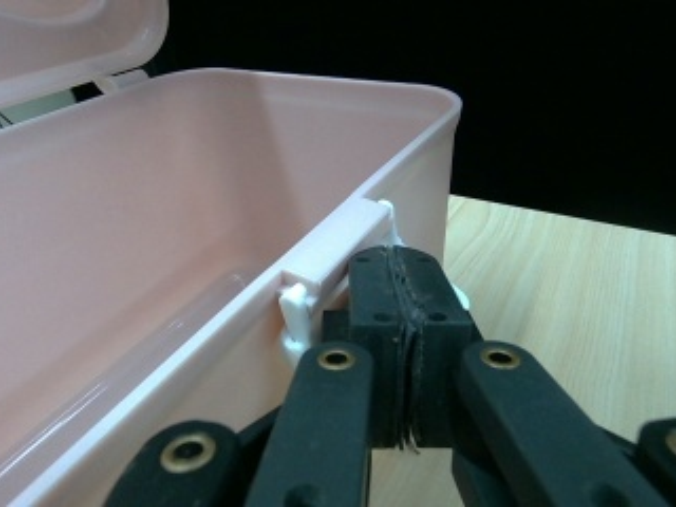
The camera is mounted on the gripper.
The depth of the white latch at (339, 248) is 9.2cm.
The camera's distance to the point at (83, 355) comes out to 23.5cm.
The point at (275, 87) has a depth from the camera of 22.2cm.
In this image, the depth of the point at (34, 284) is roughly 20.5cm.
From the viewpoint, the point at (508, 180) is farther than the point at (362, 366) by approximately 67.2cm.
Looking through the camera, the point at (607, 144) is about 62.1cm away.
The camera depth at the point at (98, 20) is 20.5cm.
